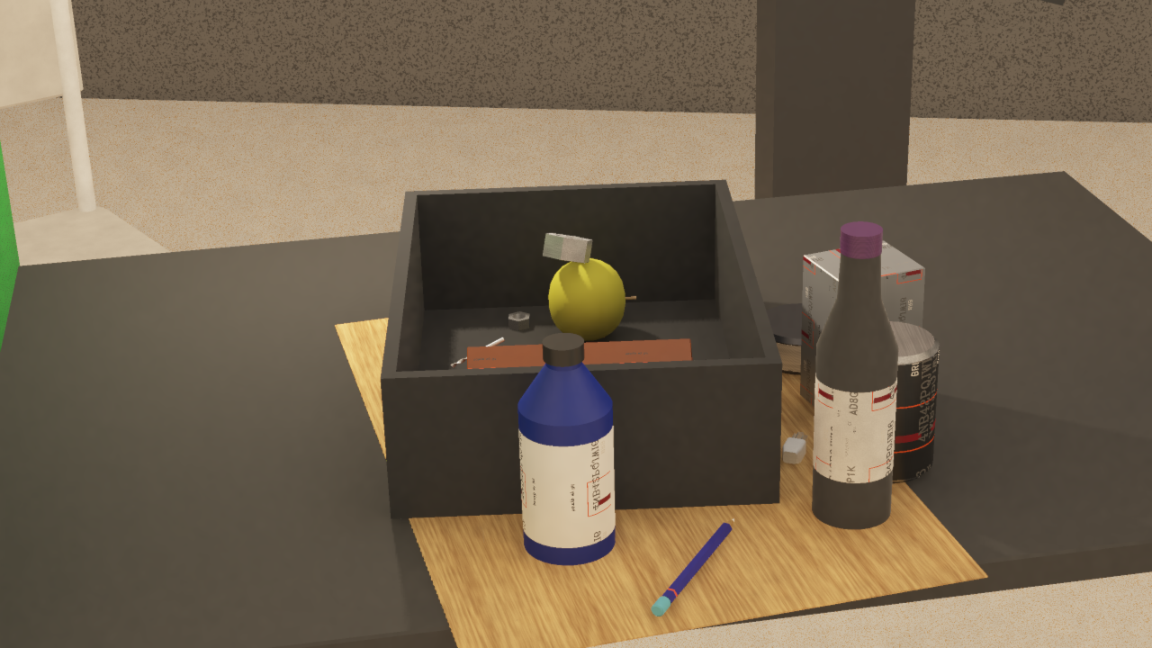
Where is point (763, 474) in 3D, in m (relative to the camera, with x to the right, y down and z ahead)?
(0.144, 0.116, 1.475)

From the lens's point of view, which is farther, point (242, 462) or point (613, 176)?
point (613, 176)

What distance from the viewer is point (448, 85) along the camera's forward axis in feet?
16.49

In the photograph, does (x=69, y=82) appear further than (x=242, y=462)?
Yes

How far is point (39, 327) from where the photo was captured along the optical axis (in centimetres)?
183.2

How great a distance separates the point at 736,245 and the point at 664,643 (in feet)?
4.00

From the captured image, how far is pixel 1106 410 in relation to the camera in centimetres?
161.6

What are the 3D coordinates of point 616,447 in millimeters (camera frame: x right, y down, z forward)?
(30, 94, 1461)

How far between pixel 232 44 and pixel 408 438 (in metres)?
3.79

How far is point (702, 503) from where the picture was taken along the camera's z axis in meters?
1.48

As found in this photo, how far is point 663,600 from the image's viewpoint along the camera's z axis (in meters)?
1.35

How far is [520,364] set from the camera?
1544 millimetres

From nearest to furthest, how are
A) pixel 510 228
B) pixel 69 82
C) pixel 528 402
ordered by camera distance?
pixel 528 402 → pixel 510 228 → pixel 69 82

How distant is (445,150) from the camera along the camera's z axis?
4732 millimetres

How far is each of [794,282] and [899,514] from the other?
0.46 m

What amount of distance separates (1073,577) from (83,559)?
2.419 ft

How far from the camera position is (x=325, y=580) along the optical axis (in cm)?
140.3

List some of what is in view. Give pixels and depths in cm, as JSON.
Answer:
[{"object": "bottle", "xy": [855, 391], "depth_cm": 140.0}, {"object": "plug", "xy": [795, 448], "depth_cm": 153.7}]
